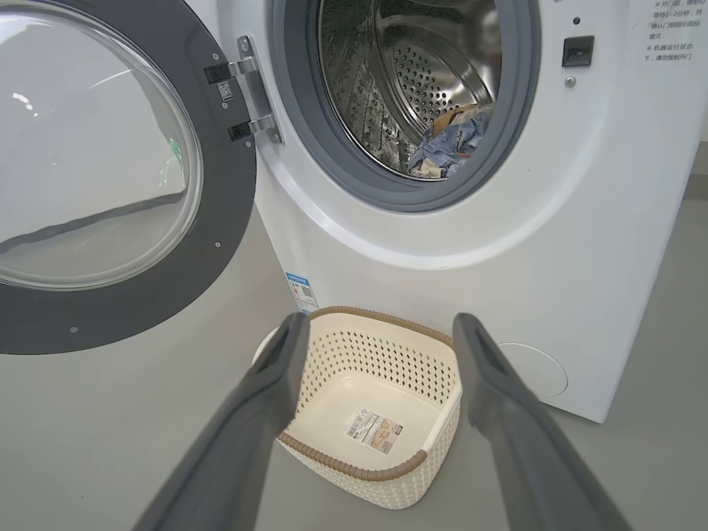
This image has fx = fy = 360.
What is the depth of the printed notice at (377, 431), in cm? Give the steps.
Real span ≈ 7.1 cm
Opposite edges: (353, 420), (396, 440)
Span in the image = √((396 - 353)² + (440 - 420)²) = 47 px
Depth = focal length × real span / span in the image = 360 × 7.1 / 47 = 54.4 cm
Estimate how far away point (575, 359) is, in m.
0.414
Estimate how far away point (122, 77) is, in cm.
35.9
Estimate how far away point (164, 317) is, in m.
0.476
